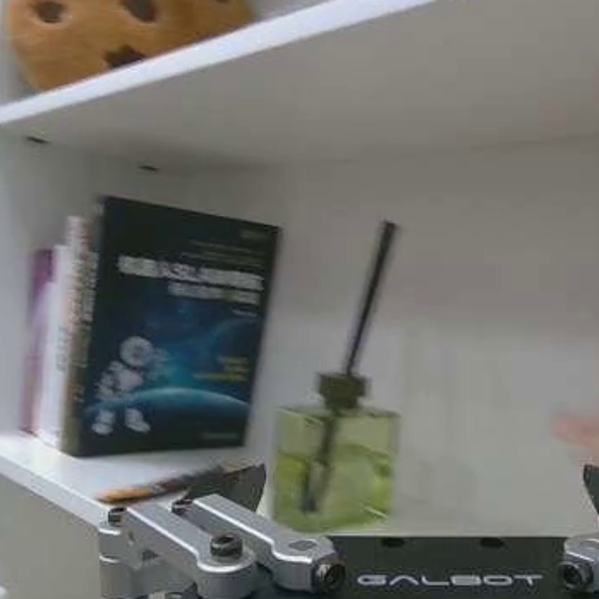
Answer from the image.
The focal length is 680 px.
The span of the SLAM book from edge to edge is 19.5 cm.
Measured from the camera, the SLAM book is 69.8 cm away.
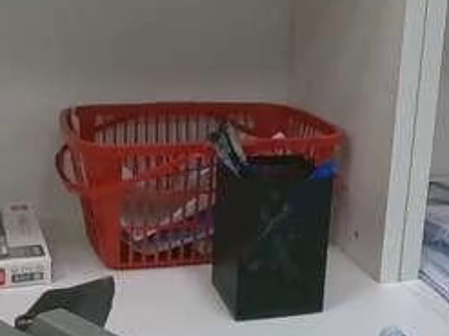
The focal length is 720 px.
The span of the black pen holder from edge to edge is 9.0 cm.
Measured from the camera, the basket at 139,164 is 58.0 cm away.
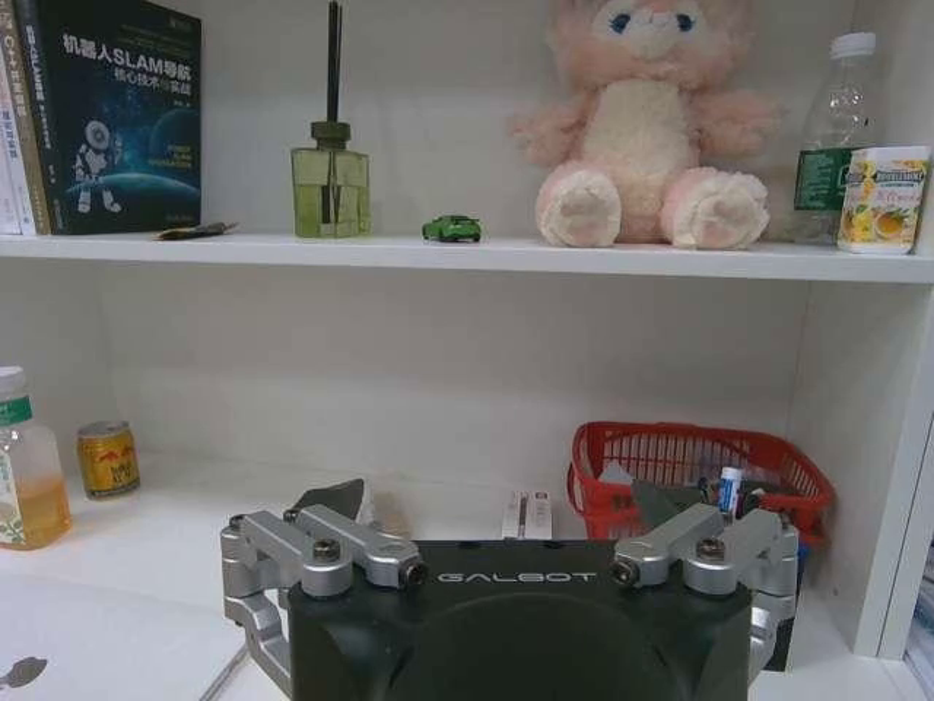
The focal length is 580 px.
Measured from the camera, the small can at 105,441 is 73.9 cm away.
